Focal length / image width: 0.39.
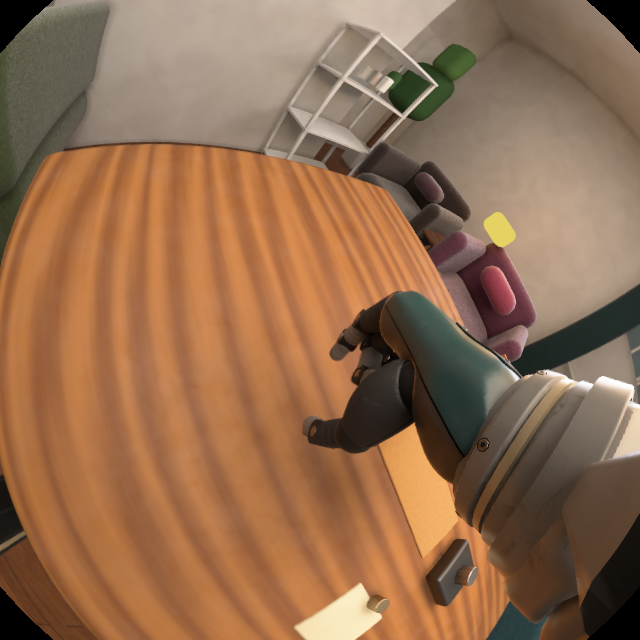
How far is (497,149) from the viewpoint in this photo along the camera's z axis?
193.8cm

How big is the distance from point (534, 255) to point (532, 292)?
0.41m

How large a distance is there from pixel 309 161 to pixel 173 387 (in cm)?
243.7

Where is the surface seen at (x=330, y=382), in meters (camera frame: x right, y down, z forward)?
(0.012, 0.072, 0.282)

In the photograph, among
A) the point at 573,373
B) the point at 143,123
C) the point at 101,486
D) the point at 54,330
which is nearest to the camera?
the point at 101,486

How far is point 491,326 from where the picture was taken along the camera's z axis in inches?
63.78

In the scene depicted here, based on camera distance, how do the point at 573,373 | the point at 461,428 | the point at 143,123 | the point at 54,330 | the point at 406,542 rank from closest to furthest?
the point at 461,428 → the point at 54,330 → the point at 406,542 → the point at 143,123 → the point at 573,373

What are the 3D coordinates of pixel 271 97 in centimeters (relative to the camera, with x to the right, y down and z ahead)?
(-36.9, -169.1, 135.2)

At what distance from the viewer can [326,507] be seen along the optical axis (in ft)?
0.69

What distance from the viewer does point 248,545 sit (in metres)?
0.16

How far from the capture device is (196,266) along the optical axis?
0.25 metres

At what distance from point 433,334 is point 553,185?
10.504 feet

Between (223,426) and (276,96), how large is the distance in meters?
2.15

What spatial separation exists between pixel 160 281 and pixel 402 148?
391.0 cm

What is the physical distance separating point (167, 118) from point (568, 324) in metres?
4.08

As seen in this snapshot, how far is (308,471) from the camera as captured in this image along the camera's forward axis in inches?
8.75

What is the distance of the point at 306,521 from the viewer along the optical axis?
0.20 metres

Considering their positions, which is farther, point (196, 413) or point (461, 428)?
point (196, 413)

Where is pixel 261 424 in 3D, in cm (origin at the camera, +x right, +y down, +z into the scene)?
(-5.6, 10.0, 22.1)

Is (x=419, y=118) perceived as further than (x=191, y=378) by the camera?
Yes

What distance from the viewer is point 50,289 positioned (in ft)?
0.47

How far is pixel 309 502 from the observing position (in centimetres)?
20.6
